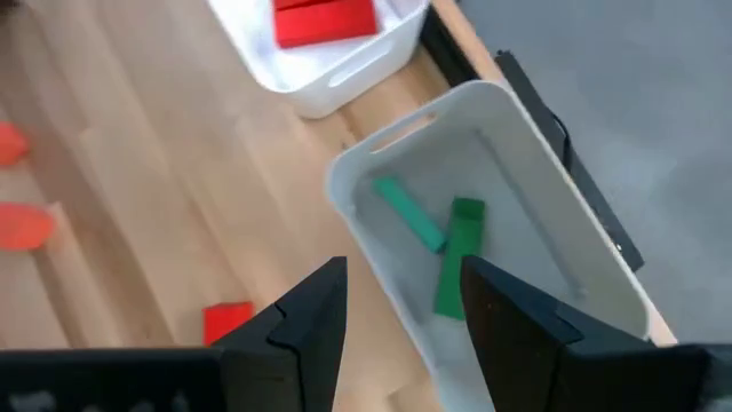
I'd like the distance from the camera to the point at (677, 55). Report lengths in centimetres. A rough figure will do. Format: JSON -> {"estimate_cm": 125}
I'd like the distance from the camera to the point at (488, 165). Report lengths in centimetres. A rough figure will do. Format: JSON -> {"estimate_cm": 32}
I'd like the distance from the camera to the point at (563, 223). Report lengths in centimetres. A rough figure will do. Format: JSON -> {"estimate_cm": 28}
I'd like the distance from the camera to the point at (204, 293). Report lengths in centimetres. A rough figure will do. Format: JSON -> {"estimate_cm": 32}
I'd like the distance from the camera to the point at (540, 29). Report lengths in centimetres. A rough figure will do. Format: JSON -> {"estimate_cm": 129}
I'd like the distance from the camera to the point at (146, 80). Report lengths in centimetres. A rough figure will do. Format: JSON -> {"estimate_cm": 35}
